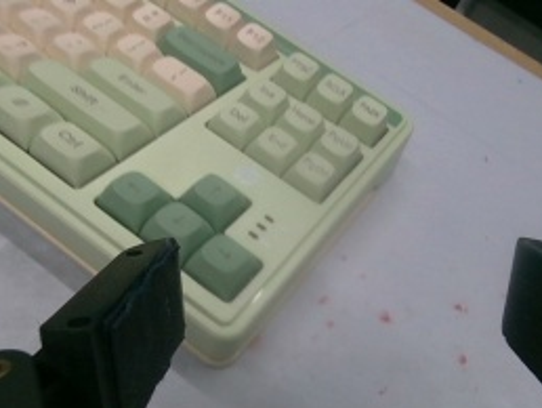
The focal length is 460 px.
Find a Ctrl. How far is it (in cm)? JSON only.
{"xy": [66, 150], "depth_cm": 15.2}
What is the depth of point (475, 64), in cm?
37.1
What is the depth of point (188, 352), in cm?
15.5
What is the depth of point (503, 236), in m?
0.249
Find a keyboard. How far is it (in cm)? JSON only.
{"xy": [139, 116], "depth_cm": 17.4}
